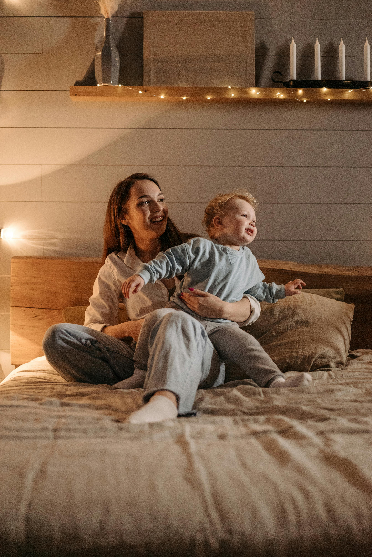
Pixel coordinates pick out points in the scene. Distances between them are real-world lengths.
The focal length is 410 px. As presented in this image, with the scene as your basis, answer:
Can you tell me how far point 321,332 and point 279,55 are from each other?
145 cm

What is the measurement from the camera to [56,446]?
0.76 metres

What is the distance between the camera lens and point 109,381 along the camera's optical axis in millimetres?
1357

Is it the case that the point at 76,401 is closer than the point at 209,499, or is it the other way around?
the point at 209,499

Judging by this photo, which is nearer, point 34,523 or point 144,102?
point 34,523

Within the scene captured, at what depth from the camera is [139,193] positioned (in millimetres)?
1635

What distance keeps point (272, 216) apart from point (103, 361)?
3.97 ft

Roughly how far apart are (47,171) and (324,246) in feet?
4.87

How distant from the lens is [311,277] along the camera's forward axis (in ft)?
6.08

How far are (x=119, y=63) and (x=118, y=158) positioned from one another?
465 mm

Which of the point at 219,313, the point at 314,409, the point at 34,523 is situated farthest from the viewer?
the point at 219,313

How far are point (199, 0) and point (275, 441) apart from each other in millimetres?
2154

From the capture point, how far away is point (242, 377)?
1.40 m

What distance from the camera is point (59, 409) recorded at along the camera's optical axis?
1.00 meters

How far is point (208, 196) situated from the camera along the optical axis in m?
2.12

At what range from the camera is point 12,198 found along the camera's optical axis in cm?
212

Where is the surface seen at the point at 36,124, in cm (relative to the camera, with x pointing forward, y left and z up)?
(211, 77, 79)

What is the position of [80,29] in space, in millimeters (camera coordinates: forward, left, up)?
(2088, 537, 1263)

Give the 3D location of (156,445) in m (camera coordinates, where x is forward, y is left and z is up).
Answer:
(0.76, 0.05, -0.31)

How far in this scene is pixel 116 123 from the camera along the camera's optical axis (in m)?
2.10

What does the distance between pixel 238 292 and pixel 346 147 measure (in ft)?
3.89

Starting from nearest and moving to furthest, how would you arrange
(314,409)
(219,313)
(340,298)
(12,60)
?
(314,409) < (219,313) < (340,298) < (12,60)
